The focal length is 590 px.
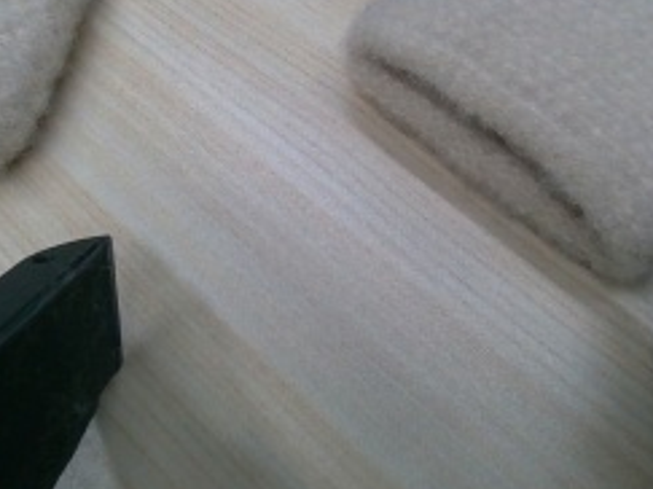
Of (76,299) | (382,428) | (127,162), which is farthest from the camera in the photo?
(127,162)

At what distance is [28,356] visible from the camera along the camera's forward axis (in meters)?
0.06

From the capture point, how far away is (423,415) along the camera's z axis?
95 mm

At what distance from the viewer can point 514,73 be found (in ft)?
0.32

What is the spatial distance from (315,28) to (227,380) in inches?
3.15

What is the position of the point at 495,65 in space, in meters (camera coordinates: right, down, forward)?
(0.029, -0.031, 0.099)

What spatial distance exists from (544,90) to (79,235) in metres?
0.09

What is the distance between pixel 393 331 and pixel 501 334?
0.02 meters

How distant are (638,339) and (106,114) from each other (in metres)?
0.11

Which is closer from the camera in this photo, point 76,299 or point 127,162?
point 76,299

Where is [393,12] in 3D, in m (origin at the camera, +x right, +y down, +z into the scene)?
(0.013, -0.043, 0.107)

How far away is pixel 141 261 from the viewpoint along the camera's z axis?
10.7 centimetres

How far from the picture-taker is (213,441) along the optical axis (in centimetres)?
9.4

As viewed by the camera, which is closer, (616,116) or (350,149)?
(616,116)

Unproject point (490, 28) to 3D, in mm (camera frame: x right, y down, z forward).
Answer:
(29, -39, 102)

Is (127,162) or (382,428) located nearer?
(382,428)

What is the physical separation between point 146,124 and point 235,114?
18mm

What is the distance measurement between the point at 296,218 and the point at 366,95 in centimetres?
3.1

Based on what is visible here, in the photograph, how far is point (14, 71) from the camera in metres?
0.11

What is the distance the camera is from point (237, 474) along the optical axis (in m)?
0.09

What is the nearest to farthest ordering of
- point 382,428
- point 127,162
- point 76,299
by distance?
point 76,299
point 382,428
point 127,162

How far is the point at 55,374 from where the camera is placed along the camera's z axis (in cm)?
6.8

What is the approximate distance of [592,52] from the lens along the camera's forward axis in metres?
0.10
